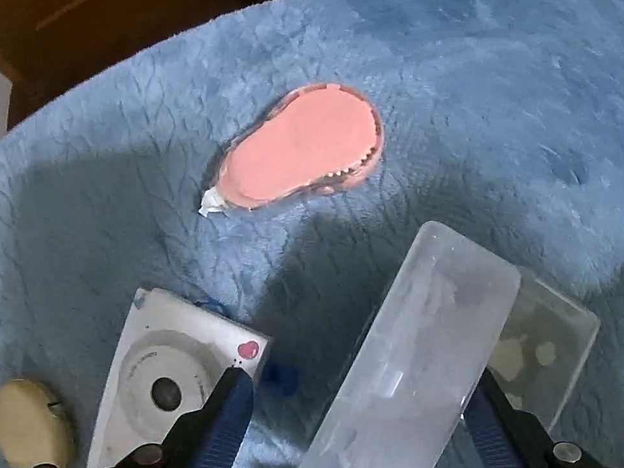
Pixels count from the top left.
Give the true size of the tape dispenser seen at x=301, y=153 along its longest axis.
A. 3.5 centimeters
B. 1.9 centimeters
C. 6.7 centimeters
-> C. 6.7 centimeters
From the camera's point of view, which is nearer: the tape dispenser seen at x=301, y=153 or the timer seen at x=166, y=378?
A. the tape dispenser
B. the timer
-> B. the timer
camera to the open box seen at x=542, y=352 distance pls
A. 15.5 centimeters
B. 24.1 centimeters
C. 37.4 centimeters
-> A. 15.5 centimeters
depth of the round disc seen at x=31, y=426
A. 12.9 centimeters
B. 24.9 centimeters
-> A. 12.9 centimeters
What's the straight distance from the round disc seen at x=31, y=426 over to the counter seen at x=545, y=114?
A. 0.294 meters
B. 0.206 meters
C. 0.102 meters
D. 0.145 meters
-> A. 0.294 meters
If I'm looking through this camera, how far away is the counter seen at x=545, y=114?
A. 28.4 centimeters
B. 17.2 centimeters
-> B. 17.2 centimeters
